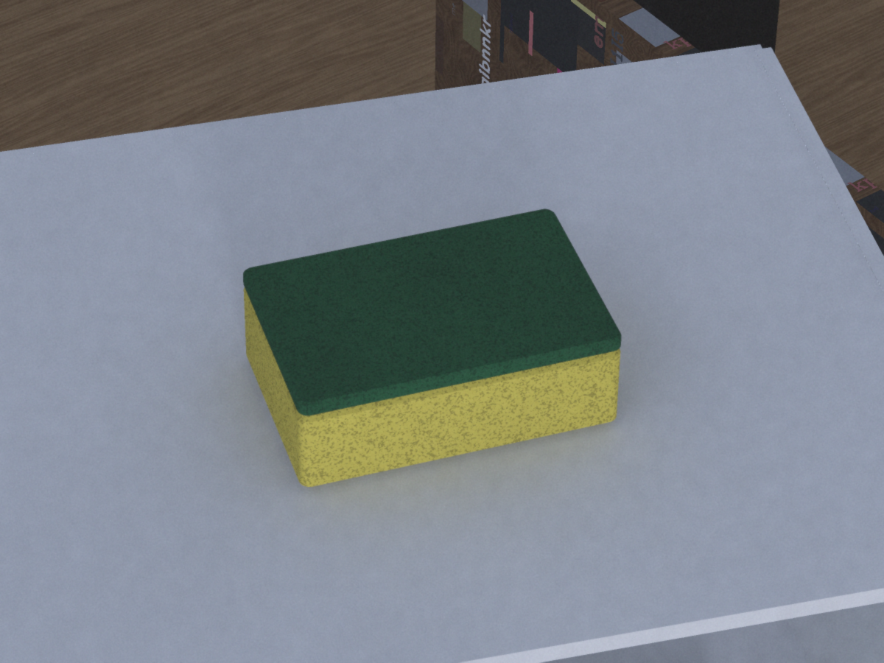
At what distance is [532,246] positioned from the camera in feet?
3.694

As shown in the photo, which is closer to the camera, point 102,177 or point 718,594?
point 718,594

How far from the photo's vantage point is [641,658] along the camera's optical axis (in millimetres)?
1340

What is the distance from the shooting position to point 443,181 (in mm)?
1216

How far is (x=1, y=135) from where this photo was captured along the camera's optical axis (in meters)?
3.791

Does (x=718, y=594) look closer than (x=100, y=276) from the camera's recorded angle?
Yes

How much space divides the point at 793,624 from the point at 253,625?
370 millimetres

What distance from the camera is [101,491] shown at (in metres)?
1.089

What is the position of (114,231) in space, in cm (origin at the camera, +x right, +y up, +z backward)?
(-12.0, 3.7, -119.2)

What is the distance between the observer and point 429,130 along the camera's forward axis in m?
1.239

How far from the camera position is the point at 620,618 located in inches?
41.25

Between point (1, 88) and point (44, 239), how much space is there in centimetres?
271.0

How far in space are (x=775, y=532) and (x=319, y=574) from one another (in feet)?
0.500

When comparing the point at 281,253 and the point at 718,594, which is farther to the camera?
the point at 281,253

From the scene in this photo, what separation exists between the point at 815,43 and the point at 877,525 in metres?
2.908

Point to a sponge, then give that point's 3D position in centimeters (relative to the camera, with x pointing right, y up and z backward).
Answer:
(430, 346), at (-0.4, -0.5, -108.6)

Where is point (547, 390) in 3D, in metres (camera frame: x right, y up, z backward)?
(0.036, -0.020, -1.095)

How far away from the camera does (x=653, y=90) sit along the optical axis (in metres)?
1.259
